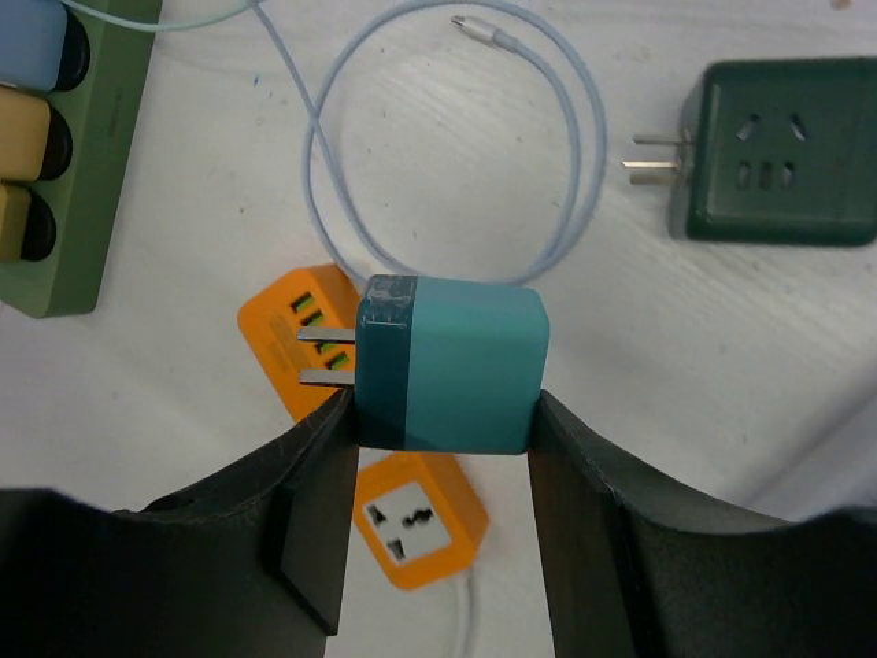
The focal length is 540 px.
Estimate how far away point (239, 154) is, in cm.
27.2
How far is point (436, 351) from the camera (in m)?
0.124
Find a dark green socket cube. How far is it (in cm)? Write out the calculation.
Position in the image: (777, 154)
Endpoints: (773, 61), (773, 243)
Size in pixels = 243 − 61 = 182 px
True size ≈ 5.5 cm
Depth = focal length × true size ÷ size in pixels = 540 × 5.5 ÷ 182 = 16.3 cm
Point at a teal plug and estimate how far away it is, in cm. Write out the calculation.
Position in the image: (452, 352)
Endpoints: (415, 449), (428, 277)
Size in pixels = √((428 − 415)² + (449 − 277)²) = 172 px
True size ≈ 4.3 cm
Depth = focal length × true size ÷ size in pixels = 540 × 4.3 ÷ 172 = 13.5 cm
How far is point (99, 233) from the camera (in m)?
0.293
